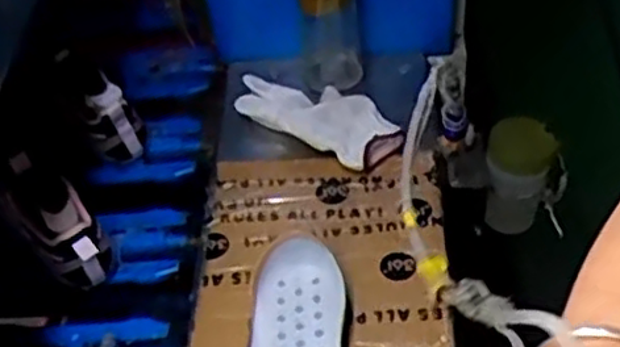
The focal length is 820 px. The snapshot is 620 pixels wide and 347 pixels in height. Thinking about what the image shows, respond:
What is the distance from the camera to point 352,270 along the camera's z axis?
0.757 metres

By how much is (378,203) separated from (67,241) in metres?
0.294

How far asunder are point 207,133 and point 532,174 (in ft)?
1.221

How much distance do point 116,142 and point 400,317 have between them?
0.372 m

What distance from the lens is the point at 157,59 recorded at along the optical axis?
1.028 meters

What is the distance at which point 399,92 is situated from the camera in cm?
91.8

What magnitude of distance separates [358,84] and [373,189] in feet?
0.455

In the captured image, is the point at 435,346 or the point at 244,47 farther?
the point at 244,47

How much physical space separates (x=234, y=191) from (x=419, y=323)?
24.0cm

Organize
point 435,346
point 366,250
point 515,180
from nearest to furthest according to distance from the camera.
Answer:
point 435,346
point 366,250
point 515,180

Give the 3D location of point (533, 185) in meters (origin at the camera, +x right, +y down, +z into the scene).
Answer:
(0.255, 0.014, 0.923)

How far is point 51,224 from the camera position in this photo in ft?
2.463

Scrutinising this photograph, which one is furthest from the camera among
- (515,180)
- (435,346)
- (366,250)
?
(515,180)

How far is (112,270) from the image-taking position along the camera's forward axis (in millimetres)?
825

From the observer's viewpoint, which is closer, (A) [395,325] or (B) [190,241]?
(A) [395,325]

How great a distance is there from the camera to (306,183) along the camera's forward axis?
0.832m

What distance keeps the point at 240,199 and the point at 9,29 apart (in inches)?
11.87

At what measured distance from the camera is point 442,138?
2.711 ft

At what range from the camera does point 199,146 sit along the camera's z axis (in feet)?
3.095

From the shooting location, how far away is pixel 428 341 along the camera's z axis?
2.315 ft

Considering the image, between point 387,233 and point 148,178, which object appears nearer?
point 387,233

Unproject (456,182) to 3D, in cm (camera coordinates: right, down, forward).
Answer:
(15.8, 0.9, 87.9)

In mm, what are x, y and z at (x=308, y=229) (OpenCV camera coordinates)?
(-1, 54, 792)
